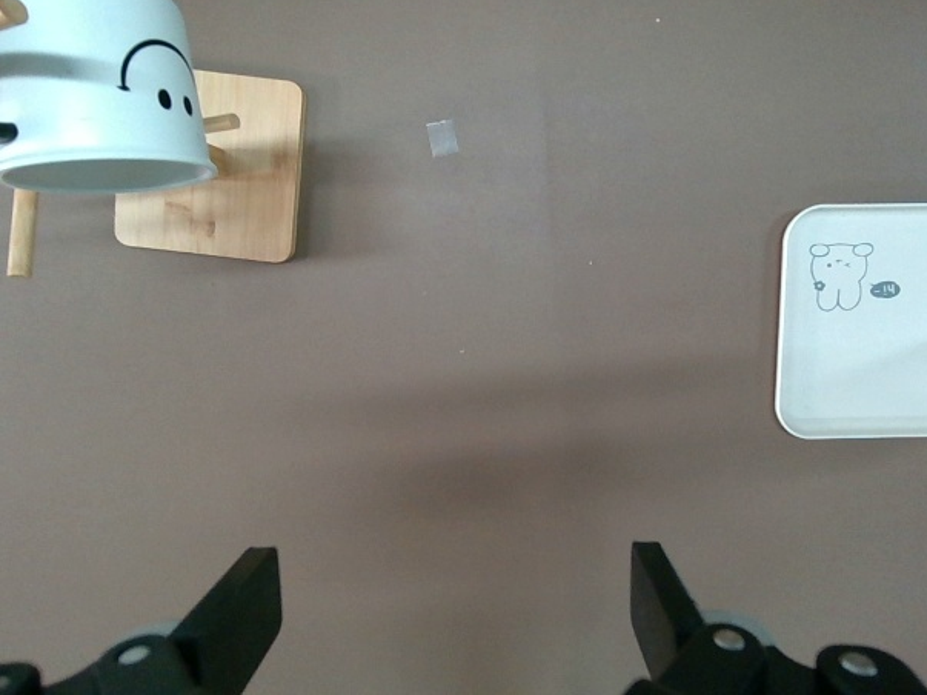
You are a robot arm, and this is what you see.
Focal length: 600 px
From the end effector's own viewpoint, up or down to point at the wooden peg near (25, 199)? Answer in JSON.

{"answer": "up"}

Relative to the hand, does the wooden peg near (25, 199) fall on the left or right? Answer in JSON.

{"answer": "left"}

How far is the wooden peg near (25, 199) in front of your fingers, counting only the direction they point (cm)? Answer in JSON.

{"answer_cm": 15.6}

